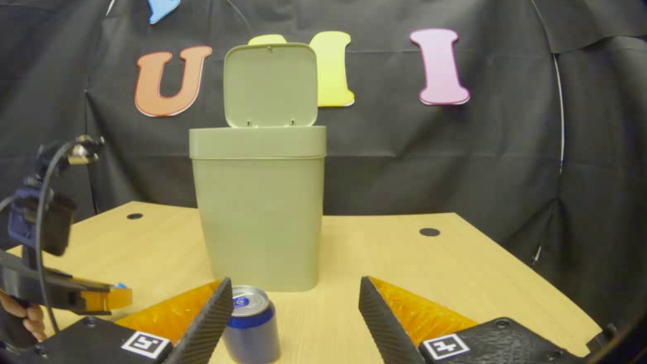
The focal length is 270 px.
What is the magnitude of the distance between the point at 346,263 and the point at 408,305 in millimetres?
412

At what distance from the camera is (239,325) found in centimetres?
20.5

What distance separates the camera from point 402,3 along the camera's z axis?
677 mm

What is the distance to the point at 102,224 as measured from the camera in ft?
1.865

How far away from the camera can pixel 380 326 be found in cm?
10.9

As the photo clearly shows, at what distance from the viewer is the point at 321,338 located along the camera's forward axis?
0.957 ft

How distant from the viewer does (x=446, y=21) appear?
25.80 inches

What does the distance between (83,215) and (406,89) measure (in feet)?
4.460

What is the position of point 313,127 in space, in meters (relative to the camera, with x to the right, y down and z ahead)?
(-0.013, -0.081, 0.337)

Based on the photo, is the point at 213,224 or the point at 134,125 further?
the point at 134,125

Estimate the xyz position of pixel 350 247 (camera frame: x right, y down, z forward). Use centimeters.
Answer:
(6.3, 16.9, 58.3)

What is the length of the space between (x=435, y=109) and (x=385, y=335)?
785 mm

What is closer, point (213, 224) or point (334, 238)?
point (213, 224)

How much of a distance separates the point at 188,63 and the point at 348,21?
0.595 metres

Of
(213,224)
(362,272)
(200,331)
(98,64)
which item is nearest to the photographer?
(200,331)

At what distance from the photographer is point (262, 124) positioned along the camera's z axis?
51.7 centimetres

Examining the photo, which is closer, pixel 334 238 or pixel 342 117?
pixel 334 238

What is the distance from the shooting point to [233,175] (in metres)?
0.340

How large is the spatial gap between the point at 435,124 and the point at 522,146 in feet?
1.140

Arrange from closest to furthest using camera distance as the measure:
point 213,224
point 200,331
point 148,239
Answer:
point 200,331
point 213,224
point 148,239

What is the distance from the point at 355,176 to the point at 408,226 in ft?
0.804

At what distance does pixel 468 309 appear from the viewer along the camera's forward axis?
314 mm

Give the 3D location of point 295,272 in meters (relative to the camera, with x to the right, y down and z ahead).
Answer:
(-0.043, 0.167, 0.401)
